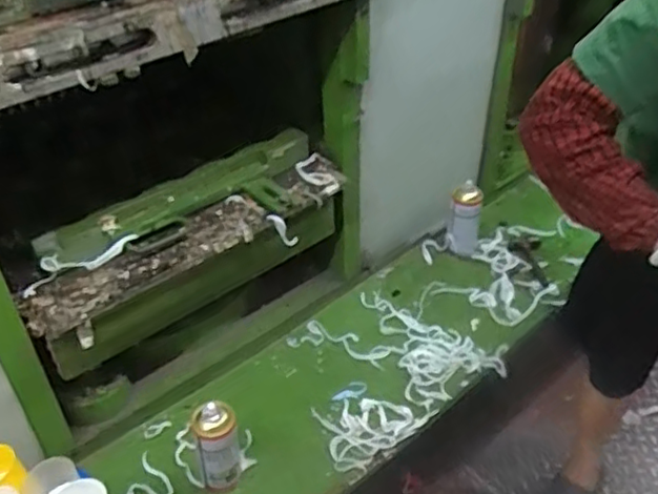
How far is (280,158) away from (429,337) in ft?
1.439

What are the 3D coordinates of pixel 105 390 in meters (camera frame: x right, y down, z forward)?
(-0.360, 0.231, 1.070)

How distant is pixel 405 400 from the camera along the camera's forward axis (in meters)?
1.160

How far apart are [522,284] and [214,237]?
70.4cm

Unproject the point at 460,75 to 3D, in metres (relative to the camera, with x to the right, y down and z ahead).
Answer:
(0.296, -0.386, 1.492)

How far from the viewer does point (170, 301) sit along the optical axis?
3.430 feet

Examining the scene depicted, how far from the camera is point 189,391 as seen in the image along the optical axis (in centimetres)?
115.6

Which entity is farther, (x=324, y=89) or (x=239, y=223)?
(x=324, y=89)

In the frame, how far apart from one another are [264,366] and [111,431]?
0.290 m

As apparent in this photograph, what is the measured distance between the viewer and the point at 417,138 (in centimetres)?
152.8

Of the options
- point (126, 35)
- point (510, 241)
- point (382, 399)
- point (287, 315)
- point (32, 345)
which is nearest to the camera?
point (126, 35)

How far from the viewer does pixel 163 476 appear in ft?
3.361

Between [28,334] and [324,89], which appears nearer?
[28,334]

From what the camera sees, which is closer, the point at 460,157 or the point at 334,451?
the point at 334,451

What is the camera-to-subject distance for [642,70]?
0.819 m

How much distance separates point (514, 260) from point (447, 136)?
33.3 cm

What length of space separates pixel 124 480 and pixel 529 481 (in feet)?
3.018

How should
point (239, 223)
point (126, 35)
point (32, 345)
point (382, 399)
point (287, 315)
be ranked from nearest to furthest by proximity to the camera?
point (126, 35) < point (32, 345) < point (239, 223) < point (382, 399) < point (287, 315)

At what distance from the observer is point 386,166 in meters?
1.532

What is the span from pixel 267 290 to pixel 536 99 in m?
0.659

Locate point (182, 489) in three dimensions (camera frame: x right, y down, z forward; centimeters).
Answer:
(-22.5, 37.2, 102.0)

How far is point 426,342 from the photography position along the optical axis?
1.248 meters

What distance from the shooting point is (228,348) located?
1.228 metres
